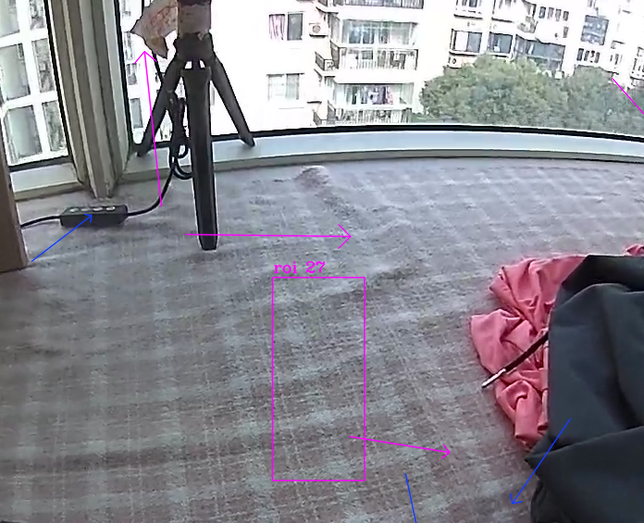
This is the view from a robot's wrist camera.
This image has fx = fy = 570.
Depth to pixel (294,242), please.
Somewhere near 50.9 cm.

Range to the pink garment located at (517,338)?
Close to 40.1 cm.

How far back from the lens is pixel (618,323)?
Estimated at 33.7 cm.

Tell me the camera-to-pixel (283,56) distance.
Maybe 60.9 cm.

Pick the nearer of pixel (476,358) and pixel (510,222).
That's pixel (476,358).

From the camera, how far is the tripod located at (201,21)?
Maybe 43.1 cm.

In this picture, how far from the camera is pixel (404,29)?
Pixel (404,29) sits about 62.2 cm away.

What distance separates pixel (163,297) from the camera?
Looks like 43.7 cm.

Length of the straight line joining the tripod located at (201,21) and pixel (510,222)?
Estimated: 35.2 cm.

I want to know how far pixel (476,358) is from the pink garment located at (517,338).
The distance is about 3.5 cm.

